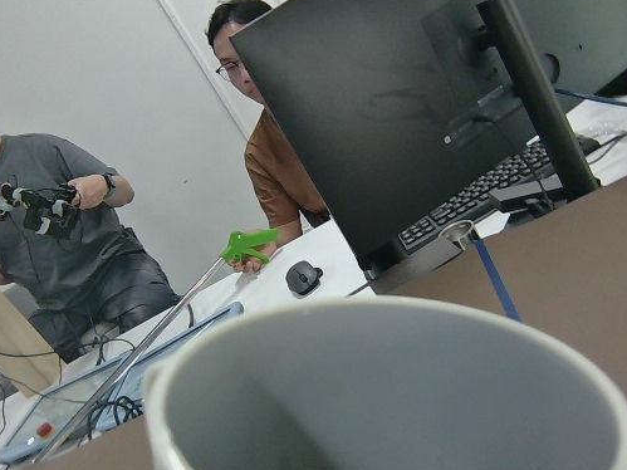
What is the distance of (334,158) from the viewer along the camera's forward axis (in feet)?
2.354

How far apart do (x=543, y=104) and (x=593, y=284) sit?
0.871 feet

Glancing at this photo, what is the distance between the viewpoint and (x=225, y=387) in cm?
12.8

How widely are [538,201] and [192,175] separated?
81.66 inches

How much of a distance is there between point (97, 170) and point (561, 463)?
1977 millimetres

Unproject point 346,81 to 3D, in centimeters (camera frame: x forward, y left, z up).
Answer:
(69.7, -3.9, 18.3)

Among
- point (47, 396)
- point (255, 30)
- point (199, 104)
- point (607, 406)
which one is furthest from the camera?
point (199, 104)

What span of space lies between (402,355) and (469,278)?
51.8 centimetres

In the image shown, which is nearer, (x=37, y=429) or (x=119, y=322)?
(x=37, y=429)

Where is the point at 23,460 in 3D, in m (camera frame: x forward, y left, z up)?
(1.184, 0.596, -0.464)

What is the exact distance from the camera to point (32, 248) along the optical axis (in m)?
1.843

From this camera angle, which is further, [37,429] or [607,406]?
[37,429]

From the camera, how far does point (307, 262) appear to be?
49.84 inches

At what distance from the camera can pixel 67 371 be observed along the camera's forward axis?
5.115ft

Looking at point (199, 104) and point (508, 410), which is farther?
point (199, 104)

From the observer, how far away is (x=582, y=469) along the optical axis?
0.354 feet

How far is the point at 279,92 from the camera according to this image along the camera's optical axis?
0.679 meters

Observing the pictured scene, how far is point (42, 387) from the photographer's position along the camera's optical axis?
1546 millimetres

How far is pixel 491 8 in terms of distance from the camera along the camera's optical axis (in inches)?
25.89

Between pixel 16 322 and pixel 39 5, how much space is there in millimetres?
1494

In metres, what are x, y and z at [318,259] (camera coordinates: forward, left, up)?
(1.236, -0.011, -0.052)

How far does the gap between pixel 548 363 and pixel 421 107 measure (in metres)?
0.645

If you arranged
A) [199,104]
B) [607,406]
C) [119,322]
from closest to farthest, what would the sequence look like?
[607,406] < [119,322] < [199,104]
